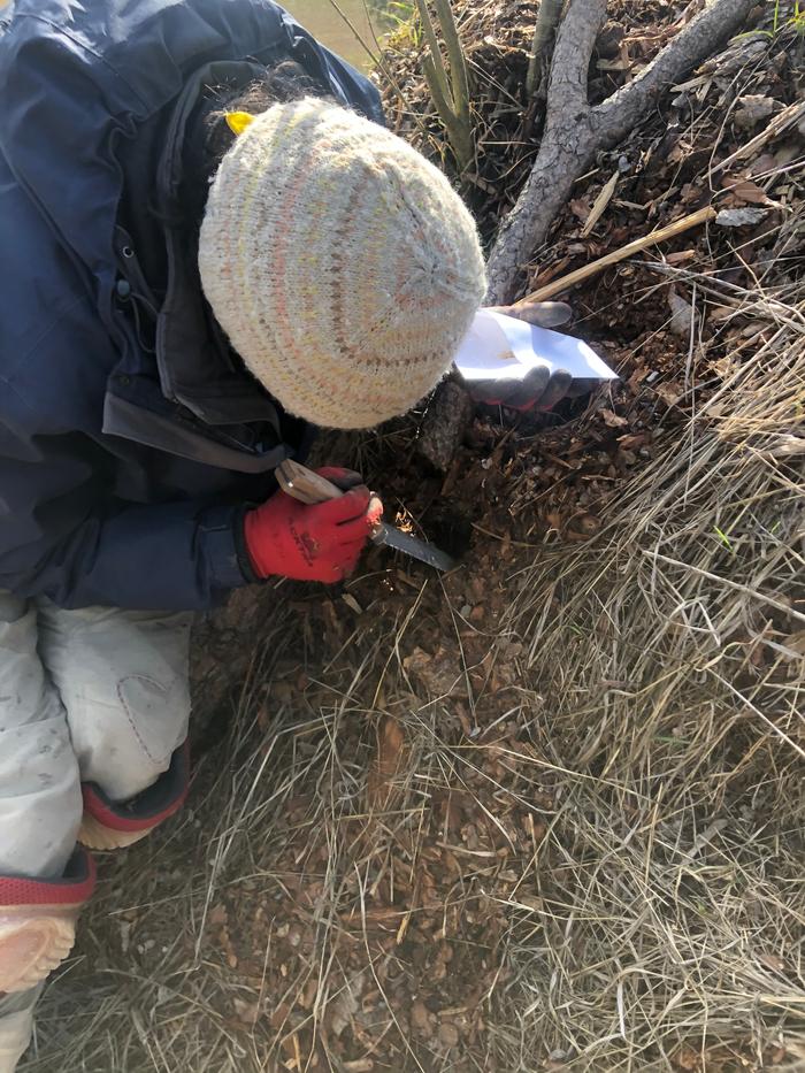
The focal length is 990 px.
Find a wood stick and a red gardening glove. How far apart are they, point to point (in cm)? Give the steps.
Wood stick: at (618, 257), depth: about 91.3 cm
Red gardening glove: at (312, 534), depth: about 86.6 cm
Difference across the image: about 37.9 cm
Depth difference = 91.3 - 86.6 = 4.7 cm
Total distance = sqrt(difference across the image^2 + depth difference^2) = sqrt(37.9^2 + 4.7^2) = 38.2 cm
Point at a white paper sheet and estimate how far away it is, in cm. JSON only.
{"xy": [522, 351], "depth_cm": 86.6}
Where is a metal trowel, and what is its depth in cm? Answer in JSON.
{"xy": [382, 535], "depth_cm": 89.6}
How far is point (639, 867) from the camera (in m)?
0.850
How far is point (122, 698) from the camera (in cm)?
90.1
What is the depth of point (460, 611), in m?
0.942
